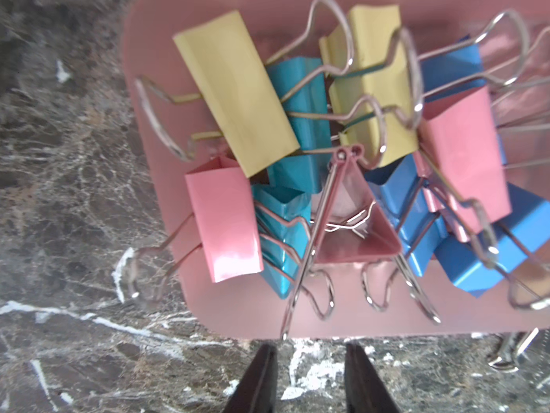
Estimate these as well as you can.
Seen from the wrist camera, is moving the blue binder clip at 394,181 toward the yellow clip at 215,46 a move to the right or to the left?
left
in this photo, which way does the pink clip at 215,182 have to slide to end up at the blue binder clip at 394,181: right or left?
right
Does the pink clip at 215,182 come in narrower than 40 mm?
yep
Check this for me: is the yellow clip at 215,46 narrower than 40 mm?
yep
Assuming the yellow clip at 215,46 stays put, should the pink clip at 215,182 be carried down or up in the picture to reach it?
up
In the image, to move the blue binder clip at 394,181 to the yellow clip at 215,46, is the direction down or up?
up
